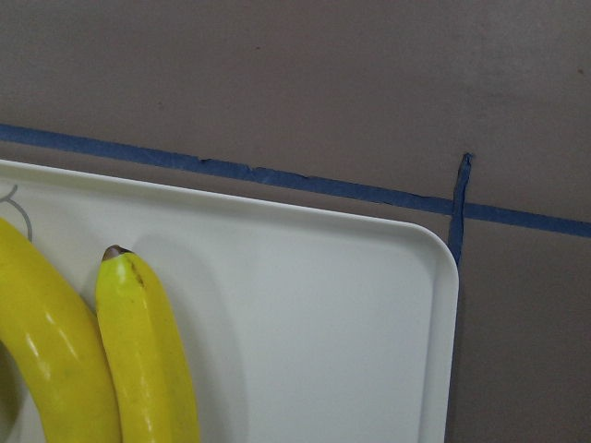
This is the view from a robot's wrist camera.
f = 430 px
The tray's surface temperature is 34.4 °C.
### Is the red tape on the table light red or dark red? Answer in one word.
Blue

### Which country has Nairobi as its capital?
Nairobi is the capital of Kenya.

### Estimate the distance between the camera and the plate seen at 322,322. I need it in meters.
0.26 m from the camera.

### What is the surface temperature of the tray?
The tray's surface temperature is 34.4 °C.

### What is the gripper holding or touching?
No gripper can be seen in the photo, and nothing appears to be held.

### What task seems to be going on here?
It looks like bananas are being put on or picked up from a tray, though no movement can be seen.

### How much distance separates the camera from the surface at 563,352 in meters?
Around 0.27 m.

